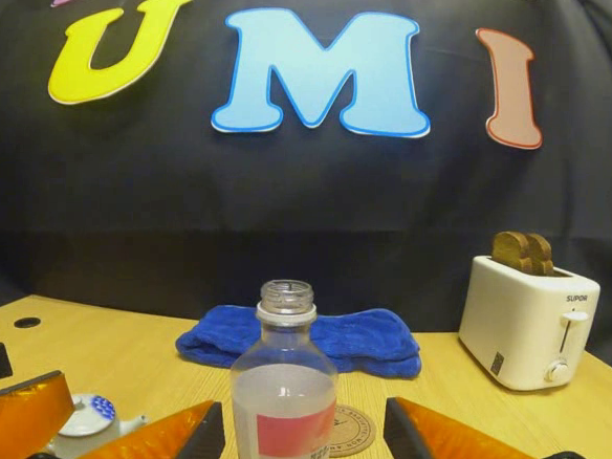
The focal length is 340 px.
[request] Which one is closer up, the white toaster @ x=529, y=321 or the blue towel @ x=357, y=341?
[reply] white toaster
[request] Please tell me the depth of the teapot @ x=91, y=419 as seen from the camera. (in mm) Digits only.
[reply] 154
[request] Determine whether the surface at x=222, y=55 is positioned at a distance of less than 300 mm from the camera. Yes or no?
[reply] no
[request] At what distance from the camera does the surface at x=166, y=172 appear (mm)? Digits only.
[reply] 505
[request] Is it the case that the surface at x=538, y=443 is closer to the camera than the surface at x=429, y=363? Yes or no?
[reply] yes
